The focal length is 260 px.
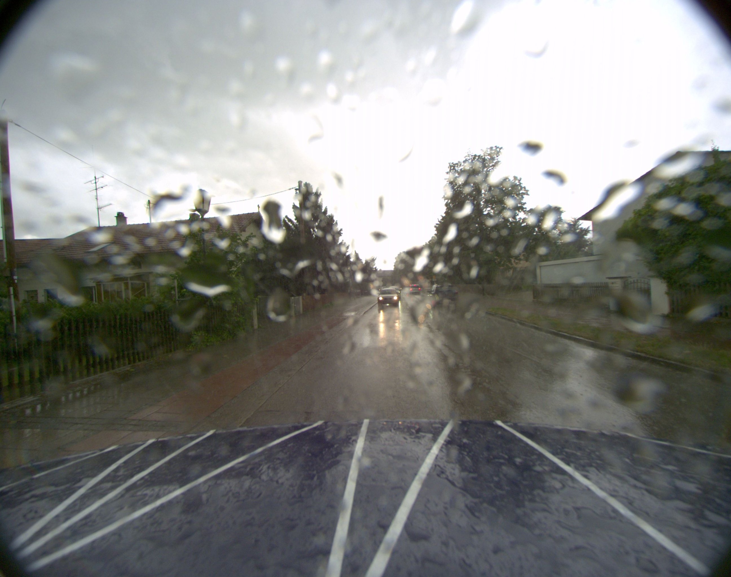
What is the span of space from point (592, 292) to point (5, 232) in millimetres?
18570

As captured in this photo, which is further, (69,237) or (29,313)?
(69,237)

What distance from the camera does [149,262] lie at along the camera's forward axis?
15.5 m

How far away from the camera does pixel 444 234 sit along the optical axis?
34.8 metres

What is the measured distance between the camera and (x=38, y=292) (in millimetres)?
16280

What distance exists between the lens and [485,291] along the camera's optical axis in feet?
78.2

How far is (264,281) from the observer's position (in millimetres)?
13939

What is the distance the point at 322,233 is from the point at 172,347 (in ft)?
54.8

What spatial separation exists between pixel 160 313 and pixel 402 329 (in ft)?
25.2

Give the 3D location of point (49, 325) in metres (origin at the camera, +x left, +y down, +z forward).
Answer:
(8.24, 0.89, 6.65)

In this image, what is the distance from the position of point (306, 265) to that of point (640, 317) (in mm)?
14602

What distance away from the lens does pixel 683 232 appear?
25.0 feet

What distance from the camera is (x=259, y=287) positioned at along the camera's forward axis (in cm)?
1396

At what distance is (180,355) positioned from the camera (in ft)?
20.7

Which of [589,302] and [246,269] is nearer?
[589,302]

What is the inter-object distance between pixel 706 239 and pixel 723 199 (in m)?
1.07

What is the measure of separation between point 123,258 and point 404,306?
18.0 m

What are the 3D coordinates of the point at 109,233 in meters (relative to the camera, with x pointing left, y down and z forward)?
(19.03, -4.27, 18.95)

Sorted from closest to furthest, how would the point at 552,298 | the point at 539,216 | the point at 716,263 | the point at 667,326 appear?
the point at 716,263, the point at 667,326, the point at 552,298, the point at 539,216

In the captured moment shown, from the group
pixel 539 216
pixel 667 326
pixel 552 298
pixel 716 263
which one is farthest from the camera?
pixel 539 216

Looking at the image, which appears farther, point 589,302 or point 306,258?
point 306,258

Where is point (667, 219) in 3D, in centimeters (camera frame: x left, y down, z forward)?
(-926, -220, 790)

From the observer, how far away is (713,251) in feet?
23.9
